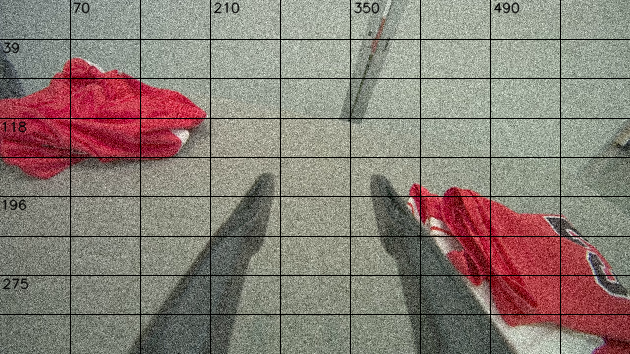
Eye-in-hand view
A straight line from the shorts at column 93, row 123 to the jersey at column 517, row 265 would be 15.5 inches long.
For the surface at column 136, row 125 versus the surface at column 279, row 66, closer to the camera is the surface at column 136, row 125.
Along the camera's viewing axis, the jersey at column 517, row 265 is 7.8 inches out.
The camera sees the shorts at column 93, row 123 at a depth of 8.2 inches.
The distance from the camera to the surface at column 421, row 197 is 9.9 inches.
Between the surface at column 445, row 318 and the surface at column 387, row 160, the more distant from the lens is the surface at column 387, row 160.
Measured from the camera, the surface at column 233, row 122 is 13.4 inches away.
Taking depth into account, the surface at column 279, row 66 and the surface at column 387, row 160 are 18.3 inches apart.
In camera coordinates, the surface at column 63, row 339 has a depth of 4.9 inches.
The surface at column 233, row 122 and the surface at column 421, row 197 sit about 10.4 inches from each other.
